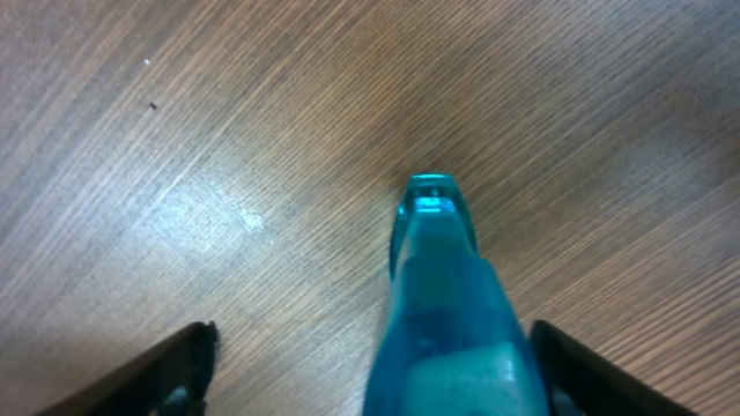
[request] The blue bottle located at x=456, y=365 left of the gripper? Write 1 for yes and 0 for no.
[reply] 0
